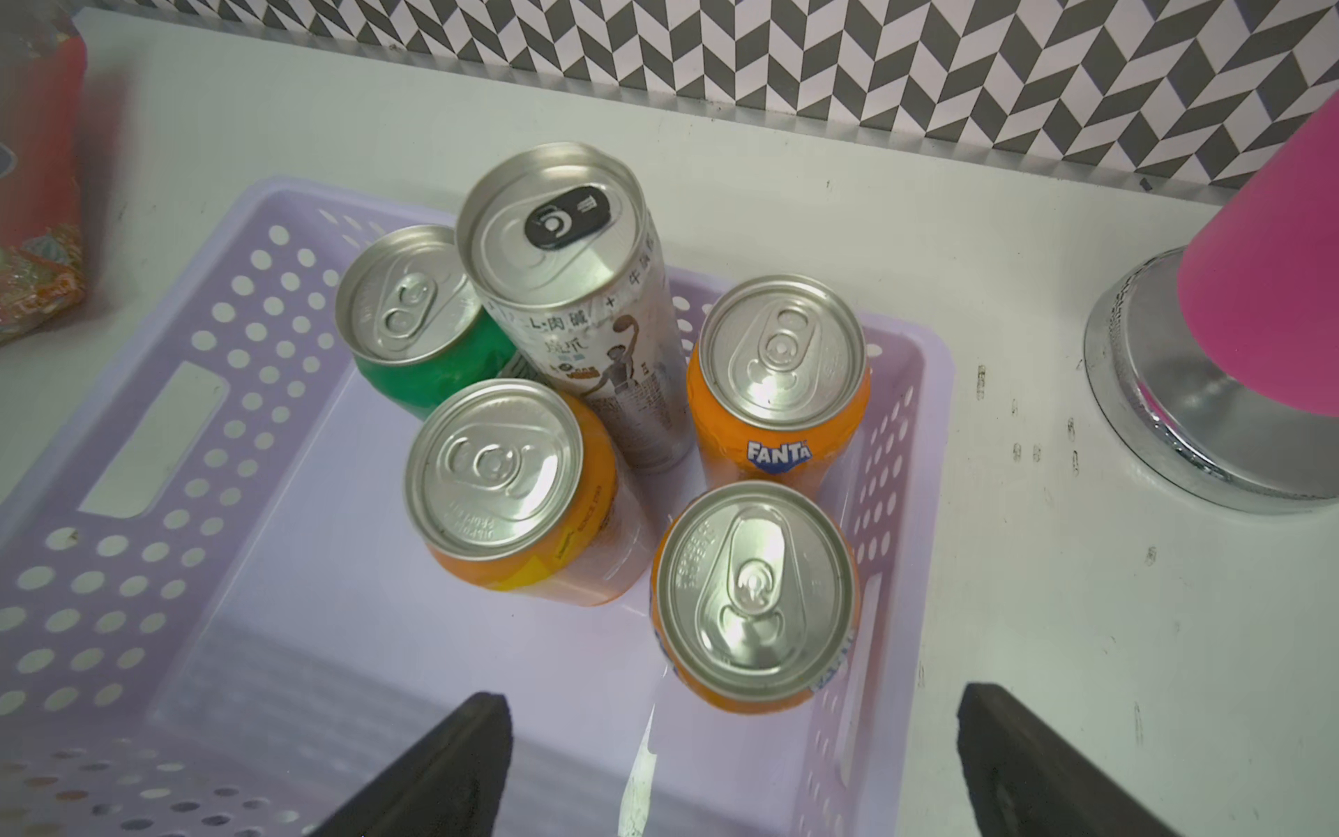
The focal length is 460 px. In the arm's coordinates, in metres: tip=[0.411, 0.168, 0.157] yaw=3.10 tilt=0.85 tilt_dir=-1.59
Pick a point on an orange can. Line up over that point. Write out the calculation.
Orange can: pixel (527, 515)
Spot straight below the gripper: (711, 692)
Error right in the picture ≈ -0.055 m
Error up in the picture ≈ 0.043 m
Picture right, in the arm's axes = (cos(yaw), sin(yaw)) = (cos(3.10), sin(3.10)) = (-0.999, 0.042)
Picture up, in the arm's axes = (-sin(yaw), cos(yaw)) = (-0.042, -0.999)
Move = error right · picture right + error up · picture up = -0.055 · (-0.999, 0.042) + 0.043 · (-0.042, -0.999) = (0.053, -0.045) m
New position = tip + move = (0.411, 0.168) + (0.053, -0.045) = (0.464, 0.123) m
Length of the move = √(0.053² + (-0.045)²) = 0.070 m
Already lined up (within 0.02 m)? 0.070 ≥ 0.02, so no
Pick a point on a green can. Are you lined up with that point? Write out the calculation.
Green can: pixel (420, 333)
Spot straight below the gripper: (711, 692)
Error right in the picture ≈ -0.100 m
Error up in the picture ≈ 0.102 m
Picture right, in the arm's axes = (cos(yaw), sin(yaw)) = (cos(3.10), sin(3.10)) = (-0.999, 0.042)
Picture up, in the arm's axes = (-sin(yaw), cos(yaw)) = (-0.042, -0.999)
Move = error right · picture right + error up · picture up = -0.100 · (-0.999, 0.042) + 0.102 · (-0.042, -0.999) = (0.096, -0.106) m
New position = tip + move = (0.411, 0.168) + (0.096, -0.106) = (0.507, 0.062) m
Length of the move = √(0.096² + (-0.106)²) = 0.143 m
Lined up (within 0.02 m)? 0.143 ≥ 0.02, so no
